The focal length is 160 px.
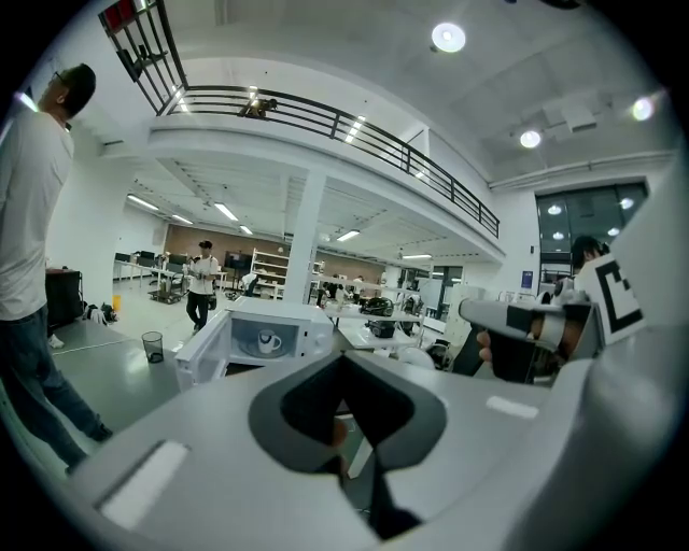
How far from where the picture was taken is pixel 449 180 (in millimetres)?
2813

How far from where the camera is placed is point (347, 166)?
1770mm

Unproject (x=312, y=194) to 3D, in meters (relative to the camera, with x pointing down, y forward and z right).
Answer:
(-0.904, 1.672, -0.340)

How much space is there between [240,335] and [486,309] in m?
0.89

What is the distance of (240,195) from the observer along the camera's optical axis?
3.01 meters

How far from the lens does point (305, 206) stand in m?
1.66

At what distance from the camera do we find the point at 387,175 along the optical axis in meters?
1.90

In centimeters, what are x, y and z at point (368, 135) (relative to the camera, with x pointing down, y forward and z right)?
(-218.3, 204.1, 38.9)

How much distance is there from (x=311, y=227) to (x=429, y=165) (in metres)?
2.69

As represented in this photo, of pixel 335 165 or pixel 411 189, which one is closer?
pixel 335 165

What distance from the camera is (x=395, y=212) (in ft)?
8.70

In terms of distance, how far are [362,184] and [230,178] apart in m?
2.35

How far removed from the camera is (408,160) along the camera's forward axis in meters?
2.31

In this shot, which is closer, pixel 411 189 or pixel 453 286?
pixel 411 189

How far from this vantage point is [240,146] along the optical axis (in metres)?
1.34

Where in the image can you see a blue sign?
(524, 281)

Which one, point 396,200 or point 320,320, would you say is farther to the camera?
point 396,200

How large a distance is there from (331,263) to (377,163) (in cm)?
397.5
